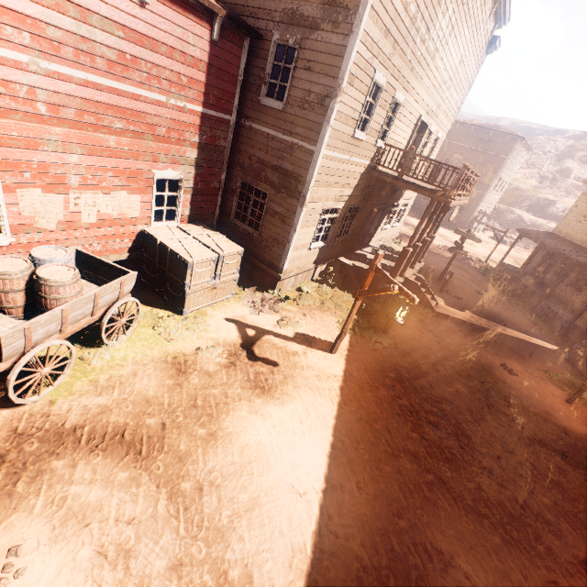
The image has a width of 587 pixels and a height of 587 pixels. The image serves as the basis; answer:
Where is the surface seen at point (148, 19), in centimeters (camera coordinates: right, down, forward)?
(-299, -563, 604)

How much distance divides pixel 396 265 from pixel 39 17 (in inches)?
454

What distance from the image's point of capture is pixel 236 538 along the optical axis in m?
4.45

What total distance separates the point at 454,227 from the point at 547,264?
49.0 feet

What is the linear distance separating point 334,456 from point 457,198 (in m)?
9.99

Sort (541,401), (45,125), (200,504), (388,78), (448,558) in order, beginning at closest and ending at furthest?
(200,504), (448,558), (45,125), (388,78), (541,401)

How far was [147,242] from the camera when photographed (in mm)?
8352

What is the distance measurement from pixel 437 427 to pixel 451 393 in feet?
5.91

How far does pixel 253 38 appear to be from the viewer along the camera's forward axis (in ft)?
26.5

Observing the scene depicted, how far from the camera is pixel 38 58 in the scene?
201 inches

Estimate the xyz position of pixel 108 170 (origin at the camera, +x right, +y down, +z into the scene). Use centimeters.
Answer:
(-434, -290, 689)

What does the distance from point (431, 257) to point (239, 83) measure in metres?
18.8

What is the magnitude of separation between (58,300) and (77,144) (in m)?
3.41

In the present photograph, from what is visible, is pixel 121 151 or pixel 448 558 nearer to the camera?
pixel 448 558

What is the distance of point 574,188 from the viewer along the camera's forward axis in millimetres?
51344

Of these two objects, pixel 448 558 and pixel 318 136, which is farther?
pixel 318 136

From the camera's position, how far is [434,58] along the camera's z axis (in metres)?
10.9

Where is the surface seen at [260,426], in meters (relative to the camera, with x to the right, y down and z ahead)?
(-0.68, 2.78, 6.15)

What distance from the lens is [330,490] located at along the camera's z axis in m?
5.46

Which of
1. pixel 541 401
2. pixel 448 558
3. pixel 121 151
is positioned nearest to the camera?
pixel 448 558

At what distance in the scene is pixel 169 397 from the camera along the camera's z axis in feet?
20.0

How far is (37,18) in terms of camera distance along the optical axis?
4.88 m

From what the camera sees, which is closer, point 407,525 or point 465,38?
point 407,525
